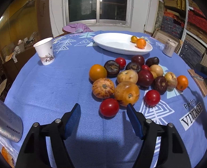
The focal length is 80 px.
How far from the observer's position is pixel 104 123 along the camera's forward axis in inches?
4.77

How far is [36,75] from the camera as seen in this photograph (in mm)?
194

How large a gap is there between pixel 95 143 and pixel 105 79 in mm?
108

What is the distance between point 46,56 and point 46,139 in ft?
0.79

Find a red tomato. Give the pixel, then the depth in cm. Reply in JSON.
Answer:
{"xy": [110, 107], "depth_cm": 11.5}

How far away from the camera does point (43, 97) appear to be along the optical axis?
0.15 m

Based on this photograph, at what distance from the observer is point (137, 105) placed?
0.14 meters

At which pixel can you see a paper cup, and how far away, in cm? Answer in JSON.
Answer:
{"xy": [45, 51], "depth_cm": 19.9}

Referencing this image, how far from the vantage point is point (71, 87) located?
171mm

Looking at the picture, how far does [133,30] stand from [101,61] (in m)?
1.46

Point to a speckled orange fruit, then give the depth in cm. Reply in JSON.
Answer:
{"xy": [126, 93], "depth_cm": 12.5}

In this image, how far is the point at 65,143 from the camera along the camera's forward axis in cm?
9.2

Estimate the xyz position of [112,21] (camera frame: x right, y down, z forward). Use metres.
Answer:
(0.169, -1.127, 1.162)

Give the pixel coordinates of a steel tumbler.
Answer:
(8, 125)

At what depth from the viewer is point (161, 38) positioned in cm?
101.8

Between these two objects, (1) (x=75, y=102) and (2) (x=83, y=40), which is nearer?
(1) (x=75, y=102)

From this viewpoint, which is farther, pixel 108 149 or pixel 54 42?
pixel 54 42

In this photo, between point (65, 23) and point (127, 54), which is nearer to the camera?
point (127, 54)

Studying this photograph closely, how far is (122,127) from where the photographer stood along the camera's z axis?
11.6 centimetres

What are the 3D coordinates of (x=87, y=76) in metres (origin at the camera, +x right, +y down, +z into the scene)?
(-0.038, -0.019, 0.194)

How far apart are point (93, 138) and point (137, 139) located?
70 millimetres
